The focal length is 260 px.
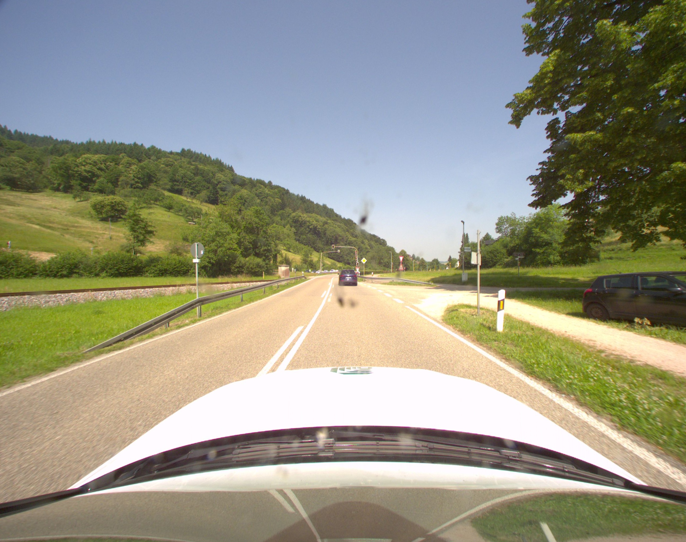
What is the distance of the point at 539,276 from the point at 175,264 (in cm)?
5553

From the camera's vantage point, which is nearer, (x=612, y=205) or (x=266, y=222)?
(x=612, y=205)

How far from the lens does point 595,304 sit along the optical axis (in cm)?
803

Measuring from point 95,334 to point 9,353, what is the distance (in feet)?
6.29

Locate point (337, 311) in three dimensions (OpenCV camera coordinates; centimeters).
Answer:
(-37, 156, 965)

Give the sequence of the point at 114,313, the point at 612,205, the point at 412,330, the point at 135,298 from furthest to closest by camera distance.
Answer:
the point at 135,298 > the point at 114,313 > the point at 612,205 > the point at 412,330

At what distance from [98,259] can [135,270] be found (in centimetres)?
527

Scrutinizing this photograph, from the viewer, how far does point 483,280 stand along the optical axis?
77.9 ft

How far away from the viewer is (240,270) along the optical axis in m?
55.1

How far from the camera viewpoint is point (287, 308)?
1064cm

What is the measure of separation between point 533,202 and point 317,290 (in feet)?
50.2

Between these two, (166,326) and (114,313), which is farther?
(114,313)

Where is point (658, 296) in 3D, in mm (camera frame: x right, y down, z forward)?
(7935, 687, 6554)

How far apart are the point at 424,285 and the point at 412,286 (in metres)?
1.48

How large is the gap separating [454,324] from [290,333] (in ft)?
14.2

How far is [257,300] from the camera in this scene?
13.7 metres

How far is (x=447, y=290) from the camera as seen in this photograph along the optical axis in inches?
744

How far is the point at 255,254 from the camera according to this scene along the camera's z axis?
2767 inches

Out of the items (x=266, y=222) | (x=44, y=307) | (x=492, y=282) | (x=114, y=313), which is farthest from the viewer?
(x=266, y=222)

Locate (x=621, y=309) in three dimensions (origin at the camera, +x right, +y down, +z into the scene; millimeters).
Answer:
(7825, 1125, 7347)

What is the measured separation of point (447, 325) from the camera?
23.2 ft

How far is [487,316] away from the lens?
23.7 feet

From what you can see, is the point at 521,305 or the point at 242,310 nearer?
the point at 242,310
